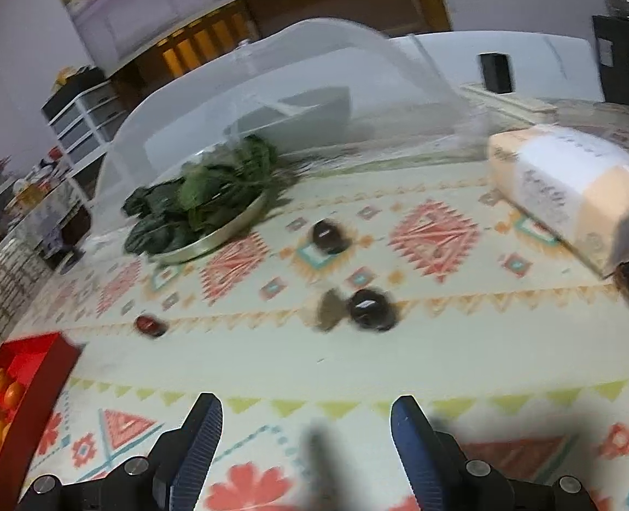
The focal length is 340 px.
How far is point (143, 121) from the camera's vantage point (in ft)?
1.684

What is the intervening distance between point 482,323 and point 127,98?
6.040 feet

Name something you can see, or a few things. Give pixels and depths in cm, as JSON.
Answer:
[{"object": "red tray", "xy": [48, 373], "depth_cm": 24.5}, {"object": "dark fruits", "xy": [150, 325], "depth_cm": 25.9}, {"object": "tissue pack", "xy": [578, 193], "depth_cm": 16.3}]

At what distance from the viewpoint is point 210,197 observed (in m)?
0.324

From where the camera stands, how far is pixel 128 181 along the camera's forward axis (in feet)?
1.749

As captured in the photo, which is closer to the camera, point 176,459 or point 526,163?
point 176,459

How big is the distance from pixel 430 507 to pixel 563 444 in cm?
9.9

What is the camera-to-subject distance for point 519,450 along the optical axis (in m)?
0.113

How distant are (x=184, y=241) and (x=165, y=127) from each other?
11.70 inches

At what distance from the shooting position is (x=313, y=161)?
404mm

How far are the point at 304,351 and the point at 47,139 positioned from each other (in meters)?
2.173

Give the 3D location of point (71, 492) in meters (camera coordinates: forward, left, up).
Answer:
(0.052, 0.062, -0.057)

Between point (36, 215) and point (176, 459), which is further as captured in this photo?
point (36, 215)

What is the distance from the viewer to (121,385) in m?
0.232

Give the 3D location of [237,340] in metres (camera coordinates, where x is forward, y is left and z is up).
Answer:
(0.230, 0.056, -0.060)

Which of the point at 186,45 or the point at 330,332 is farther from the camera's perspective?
the point at 186,45

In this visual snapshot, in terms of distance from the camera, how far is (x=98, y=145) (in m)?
1.288

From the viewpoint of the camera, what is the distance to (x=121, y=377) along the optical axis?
0.239m
